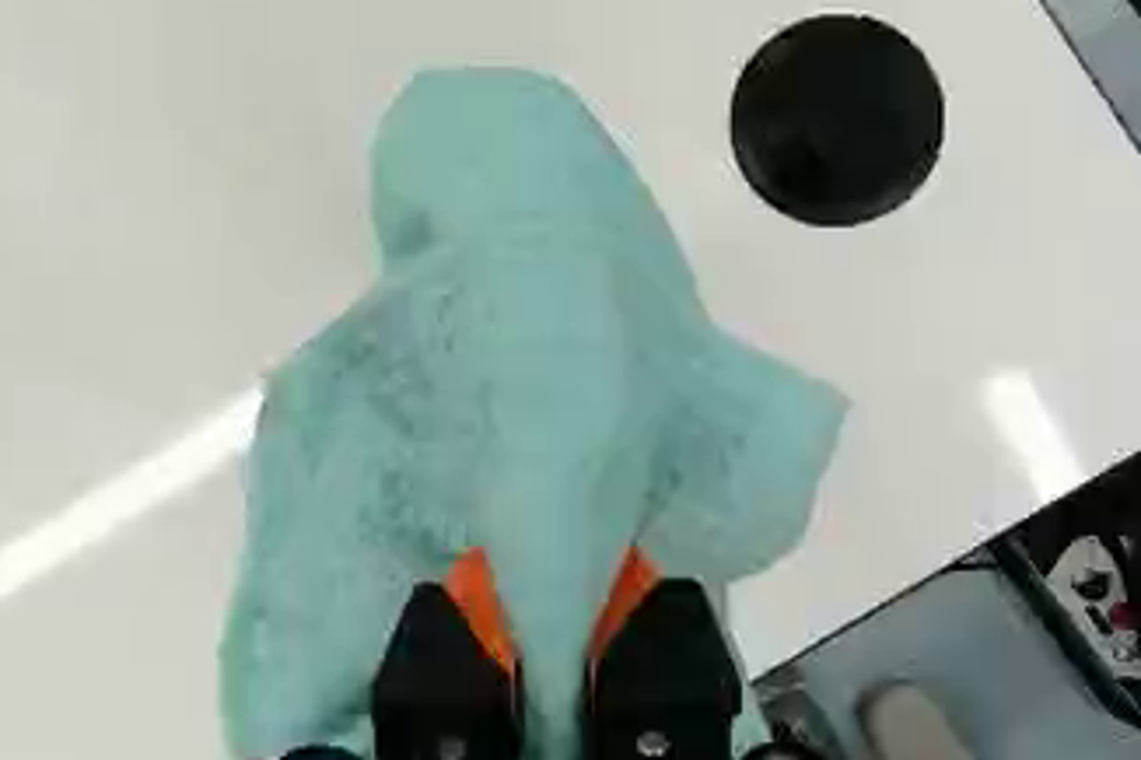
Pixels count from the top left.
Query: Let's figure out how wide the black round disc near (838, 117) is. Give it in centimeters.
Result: 8.8cm
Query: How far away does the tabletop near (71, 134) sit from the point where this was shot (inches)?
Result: 14.9in
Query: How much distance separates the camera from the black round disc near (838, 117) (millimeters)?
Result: 350mm
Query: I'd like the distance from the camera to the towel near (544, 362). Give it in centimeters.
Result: 15.3cm
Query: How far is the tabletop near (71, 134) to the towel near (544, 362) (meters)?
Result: 0.333m
